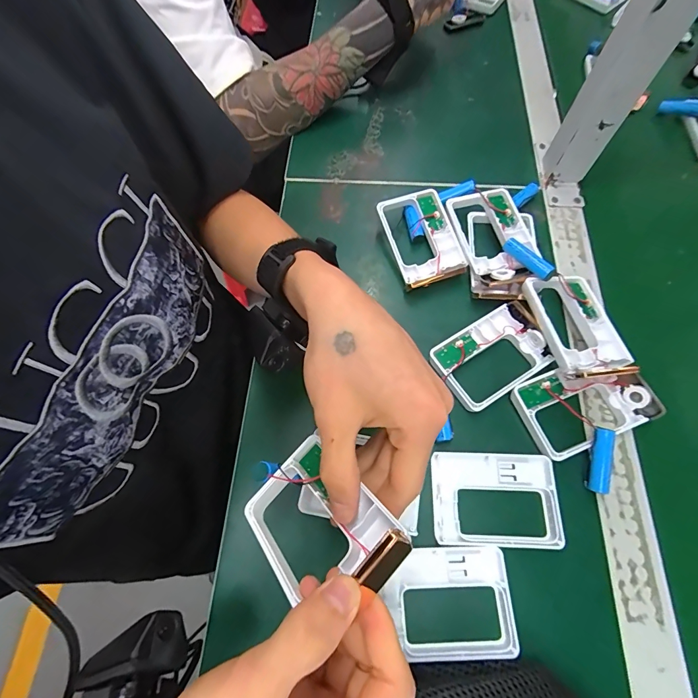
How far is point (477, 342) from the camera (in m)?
0.331
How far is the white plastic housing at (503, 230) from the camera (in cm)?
38.4
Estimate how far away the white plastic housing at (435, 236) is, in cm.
38.6
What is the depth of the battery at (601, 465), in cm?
29.5
